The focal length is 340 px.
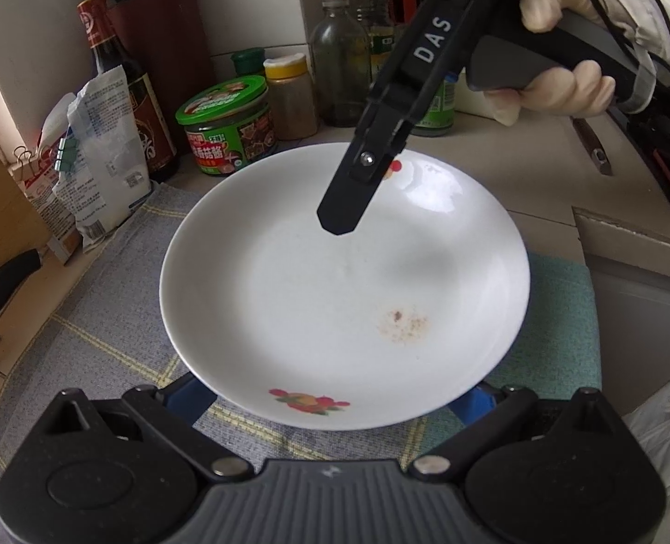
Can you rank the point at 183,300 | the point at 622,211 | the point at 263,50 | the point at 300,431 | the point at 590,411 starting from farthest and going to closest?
1. the point at 263,50
2. the point at 622,211
3. the point at 300,431
4. the point at 183,300
5. the point at 590,411

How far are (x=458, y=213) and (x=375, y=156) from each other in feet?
0.270

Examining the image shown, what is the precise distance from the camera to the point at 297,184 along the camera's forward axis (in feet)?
0.679

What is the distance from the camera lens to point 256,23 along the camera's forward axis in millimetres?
335

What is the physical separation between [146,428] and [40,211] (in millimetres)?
325

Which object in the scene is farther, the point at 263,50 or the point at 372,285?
the point at 263,50

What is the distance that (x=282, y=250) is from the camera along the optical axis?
0.189 metres

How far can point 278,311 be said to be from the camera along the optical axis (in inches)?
6.46

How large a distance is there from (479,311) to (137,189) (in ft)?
1.067

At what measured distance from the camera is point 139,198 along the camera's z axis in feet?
1.008

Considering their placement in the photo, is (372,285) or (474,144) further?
(474,144)

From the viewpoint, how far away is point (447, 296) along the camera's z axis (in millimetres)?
162

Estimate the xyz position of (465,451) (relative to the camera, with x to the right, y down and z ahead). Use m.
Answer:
(0.029, 0.039, 0.064)

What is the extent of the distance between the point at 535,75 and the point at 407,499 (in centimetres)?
17.9

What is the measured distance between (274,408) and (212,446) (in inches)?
1.80

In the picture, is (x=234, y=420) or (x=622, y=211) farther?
(x=622, y=211)

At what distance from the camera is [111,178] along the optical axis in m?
0.281

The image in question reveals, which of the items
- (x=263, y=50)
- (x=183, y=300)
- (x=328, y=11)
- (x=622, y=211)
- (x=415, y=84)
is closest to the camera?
(x=415, y=84)

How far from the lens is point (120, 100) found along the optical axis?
26.0cm

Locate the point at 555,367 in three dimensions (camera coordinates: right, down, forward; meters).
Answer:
(0.132, 0.056, 0.170)

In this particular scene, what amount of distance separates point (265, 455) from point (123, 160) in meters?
0.299

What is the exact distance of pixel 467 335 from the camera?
5.49 inches

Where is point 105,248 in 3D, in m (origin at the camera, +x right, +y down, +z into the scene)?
(-0.227, -0.026, 0.287)
